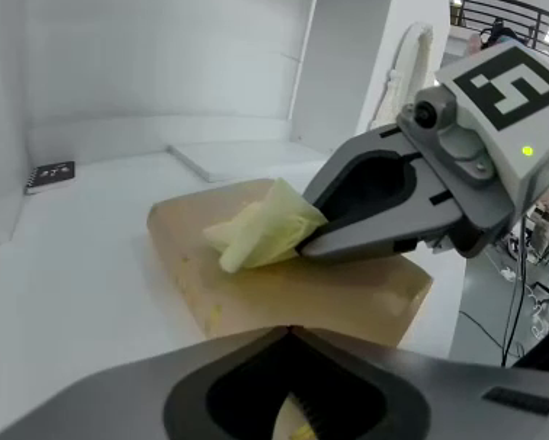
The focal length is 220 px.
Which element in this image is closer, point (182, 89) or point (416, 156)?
point (416, 156)

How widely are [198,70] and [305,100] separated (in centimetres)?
33.7

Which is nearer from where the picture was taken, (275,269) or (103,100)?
(275,269)

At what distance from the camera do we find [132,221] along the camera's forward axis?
0.242 m

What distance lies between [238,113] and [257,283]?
557 mm

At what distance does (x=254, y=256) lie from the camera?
0.452ft

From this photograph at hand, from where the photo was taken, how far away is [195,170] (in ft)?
1.269

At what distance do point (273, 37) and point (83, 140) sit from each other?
0.542m

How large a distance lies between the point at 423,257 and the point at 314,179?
24.0 cm

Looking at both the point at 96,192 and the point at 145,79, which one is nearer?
the point at 96,192

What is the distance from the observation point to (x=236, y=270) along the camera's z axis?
137 mm

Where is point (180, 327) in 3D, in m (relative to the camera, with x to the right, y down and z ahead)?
(-0.072, 0.082, 0.151)

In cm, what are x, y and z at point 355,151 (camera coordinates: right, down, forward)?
(6.0, -5.1, 15.3)

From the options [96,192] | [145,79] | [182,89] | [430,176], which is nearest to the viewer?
[430,176]

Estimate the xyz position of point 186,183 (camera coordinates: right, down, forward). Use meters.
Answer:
(-0.144, -0.060, 0.345)

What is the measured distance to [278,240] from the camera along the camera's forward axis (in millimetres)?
135

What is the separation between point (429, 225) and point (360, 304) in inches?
2.62

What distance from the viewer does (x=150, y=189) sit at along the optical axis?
310mm

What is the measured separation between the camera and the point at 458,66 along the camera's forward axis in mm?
98

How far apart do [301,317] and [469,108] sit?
158 millimetres

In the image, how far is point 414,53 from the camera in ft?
3.414

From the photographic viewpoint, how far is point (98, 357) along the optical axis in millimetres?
114

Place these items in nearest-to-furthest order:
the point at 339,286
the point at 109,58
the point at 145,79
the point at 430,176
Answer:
the point at 430,176 → the point at 339,286 → the point at 109,58 → the point at 145,79
